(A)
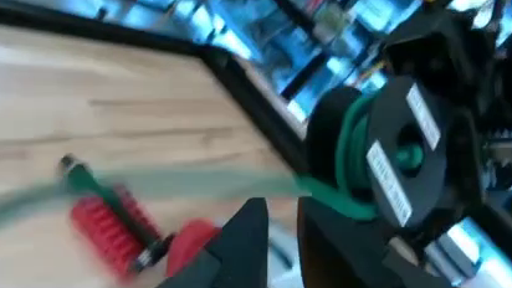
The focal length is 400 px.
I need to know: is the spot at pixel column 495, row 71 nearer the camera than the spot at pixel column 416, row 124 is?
No
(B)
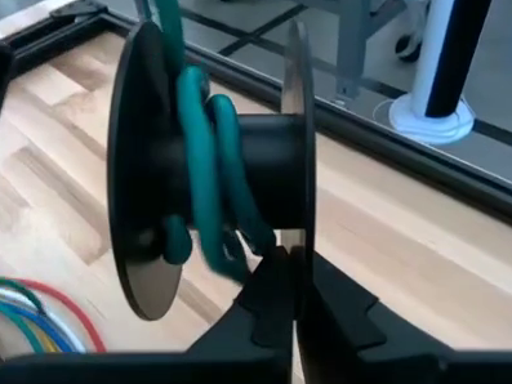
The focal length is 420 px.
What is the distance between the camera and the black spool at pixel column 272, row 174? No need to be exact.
The black spool at pixel column 272, row 174 sits about 10 centimetres away.
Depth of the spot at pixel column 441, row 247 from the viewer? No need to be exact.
Roughly 30 centimetres.
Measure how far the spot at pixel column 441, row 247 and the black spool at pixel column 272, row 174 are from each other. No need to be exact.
They're about 24 centimetres apart.
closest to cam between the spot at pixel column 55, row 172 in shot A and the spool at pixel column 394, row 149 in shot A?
The spool at pixel column 394, row 149 in shot A sits closer.
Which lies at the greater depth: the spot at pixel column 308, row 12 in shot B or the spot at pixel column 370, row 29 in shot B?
The spot at pixel column 308, row 12 in shot B.
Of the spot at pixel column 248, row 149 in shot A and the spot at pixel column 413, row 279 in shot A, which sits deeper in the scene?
The spot at pixel column 248, row 149 in shot A, I'd say.
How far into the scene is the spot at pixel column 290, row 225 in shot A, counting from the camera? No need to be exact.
It's 47 centimetres away.
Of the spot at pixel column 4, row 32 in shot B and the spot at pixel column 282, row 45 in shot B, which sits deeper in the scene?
Probably the spot at pixel column 282, row 45 in shot B.
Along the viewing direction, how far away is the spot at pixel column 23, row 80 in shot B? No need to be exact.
52 centimetres.
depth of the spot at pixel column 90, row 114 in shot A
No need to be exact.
I'd estimate 37 centimetres.
